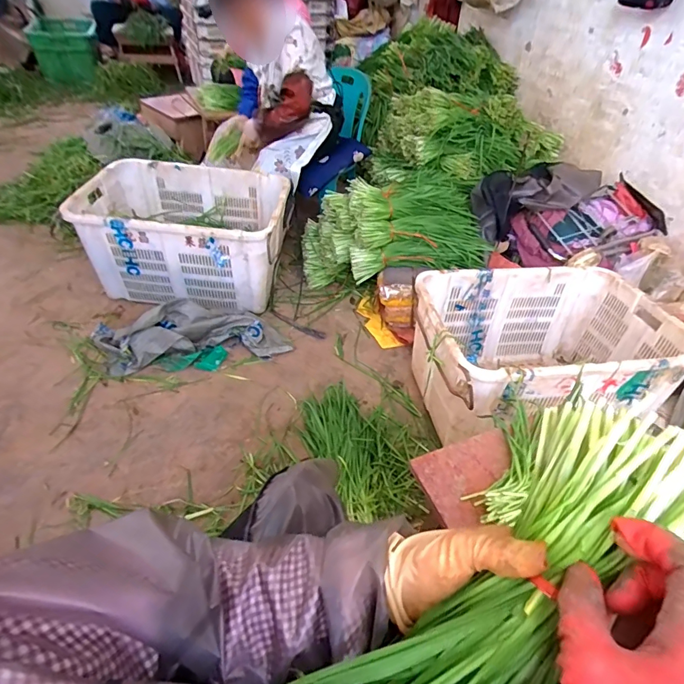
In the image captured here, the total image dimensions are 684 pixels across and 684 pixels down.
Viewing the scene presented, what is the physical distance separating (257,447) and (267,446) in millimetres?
28

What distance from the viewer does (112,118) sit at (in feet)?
5.777

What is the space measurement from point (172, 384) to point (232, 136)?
3.305 feet

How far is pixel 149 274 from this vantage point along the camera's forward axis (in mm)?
1436

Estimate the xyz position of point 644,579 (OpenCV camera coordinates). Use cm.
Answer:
(16.7, 13.1, 23.3)

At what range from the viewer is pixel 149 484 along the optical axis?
1080 millimetres

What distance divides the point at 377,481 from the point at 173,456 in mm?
562

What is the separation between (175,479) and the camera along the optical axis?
1.099m

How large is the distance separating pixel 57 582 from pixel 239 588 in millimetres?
138

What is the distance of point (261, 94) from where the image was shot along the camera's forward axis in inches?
64.90

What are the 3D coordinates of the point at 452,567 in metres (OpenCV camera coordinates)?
(0.079, 0.161, 0.302)

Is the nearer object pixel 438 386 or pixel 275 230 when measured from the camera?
pixel 438 386

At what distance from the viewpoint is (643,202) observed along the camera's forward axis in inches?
66.37

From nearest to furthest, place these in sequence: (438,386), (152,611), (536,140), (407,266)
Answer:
(152,611) → (438,386) → (407,266) → (536,140)

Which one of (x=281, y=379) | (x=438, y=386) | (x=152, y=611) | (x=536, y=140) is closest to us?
(x=152, y=611)

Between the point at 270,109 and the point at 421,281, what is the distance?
0.924 meters

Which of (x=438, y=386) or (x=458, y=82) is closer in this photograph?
(x=438, y=386)

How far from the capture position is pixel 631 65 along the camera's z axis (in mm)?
1786

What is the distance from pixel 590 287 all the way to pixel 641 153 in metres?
0.889

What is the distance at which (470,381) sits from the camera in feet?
3.081

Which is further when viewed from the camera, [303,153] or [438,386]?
[303,153]

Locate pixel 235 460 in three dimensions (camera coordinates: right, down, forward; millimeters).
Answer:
(-296, 329, 1171)

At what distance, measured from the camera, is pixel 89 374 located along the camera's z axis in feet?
4.351
